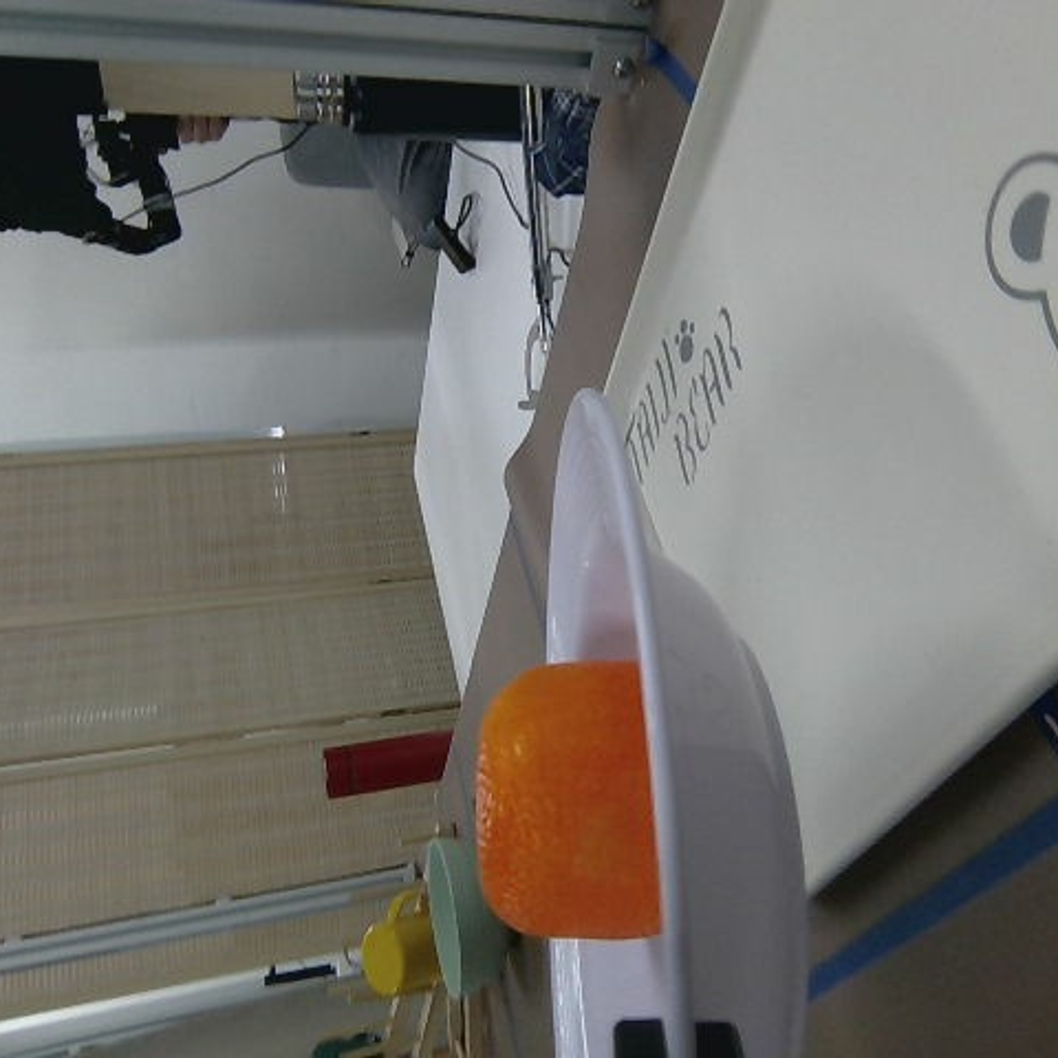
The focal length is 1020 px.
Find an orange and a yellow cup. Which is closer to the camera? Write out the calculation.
Orange: pixel (567, 836), depth ≈ 19.3 cm
Yellow cup: pixel (400, 948), depth ≈ 98.1 cm
Comparison: 19.3 < 98.1
Closer: orange
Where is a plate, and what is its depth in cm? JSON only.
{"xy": [724, 968], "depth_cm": 15.1}
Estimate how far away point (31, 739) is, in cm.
188.7
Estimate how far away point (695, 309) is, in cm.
44.6
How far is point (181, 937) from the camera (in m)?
1.269
